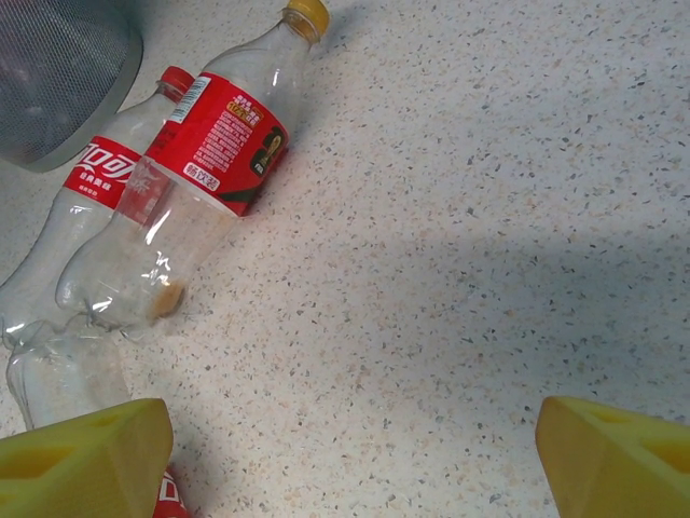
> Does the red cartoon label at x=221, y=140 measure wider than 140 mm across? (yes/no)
No.
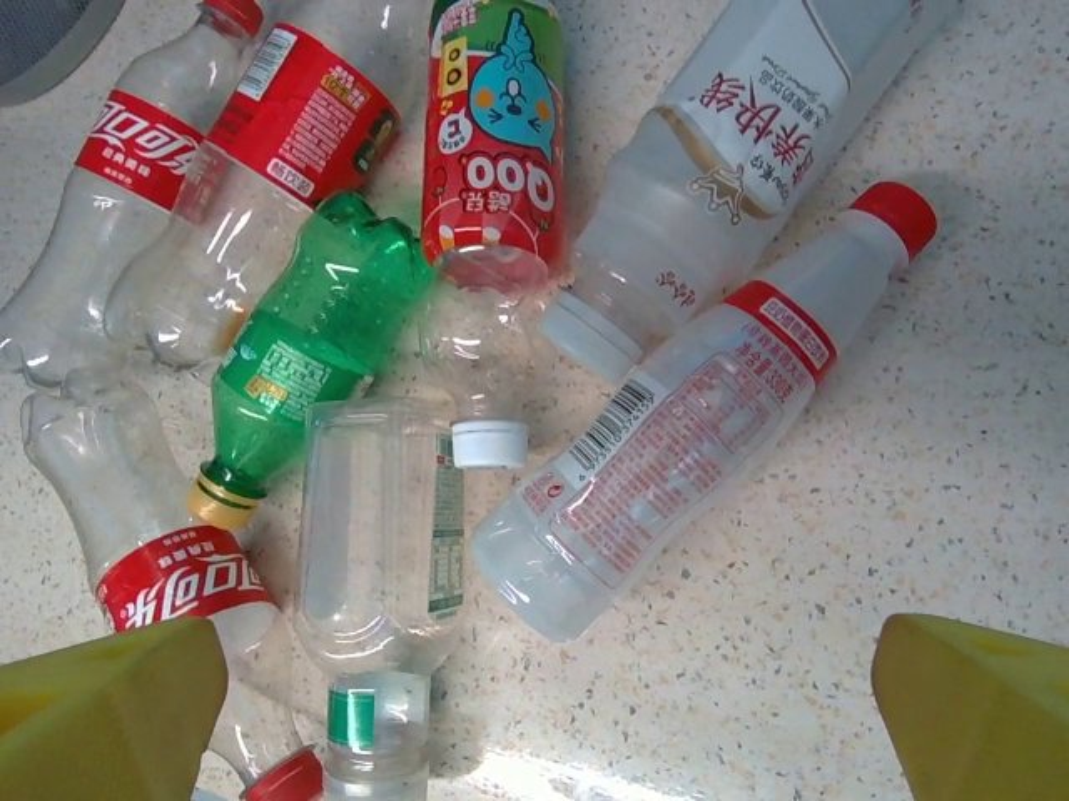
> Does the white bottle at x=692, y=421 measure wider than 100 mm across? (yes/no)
No.
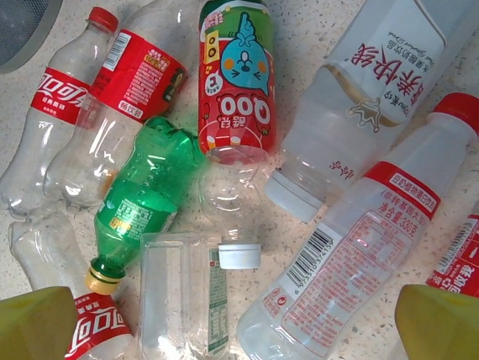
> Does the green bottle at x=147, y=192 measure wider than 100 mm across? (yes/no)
No.
